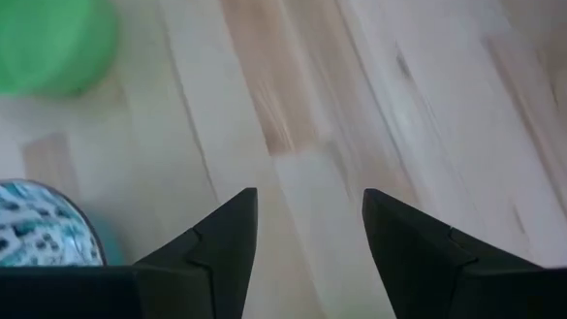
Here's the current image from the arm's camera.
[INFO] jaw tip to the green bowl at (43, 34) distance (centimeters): 25.6
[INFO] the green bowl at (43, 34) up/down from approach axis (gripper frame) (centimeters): 5.3 up
